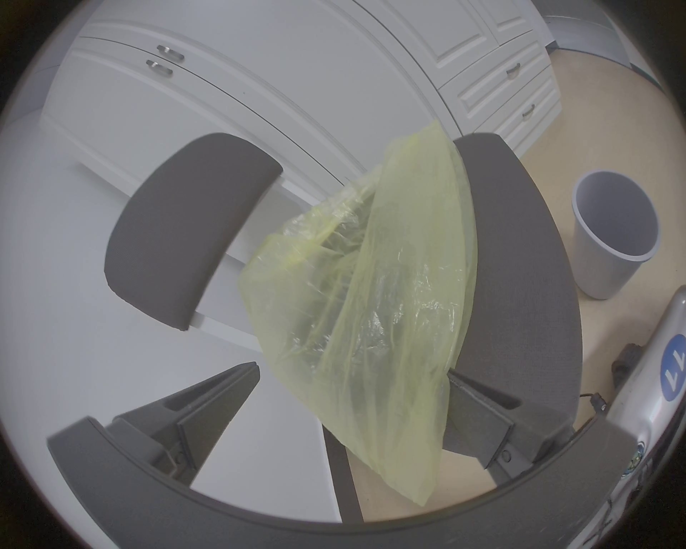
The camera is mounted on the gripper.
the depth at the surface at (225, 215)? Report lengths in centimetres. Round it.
28 cm
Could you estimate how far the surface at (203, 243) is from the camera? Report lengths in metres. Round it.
0.25 m
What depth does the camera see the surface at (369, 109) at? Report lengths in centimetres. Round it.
37 cm
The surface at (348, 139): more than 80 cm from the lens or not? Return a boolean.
False
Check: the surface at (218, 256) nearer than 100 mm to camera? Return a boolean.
False
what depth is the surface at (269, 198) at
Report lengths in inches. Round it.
17 in
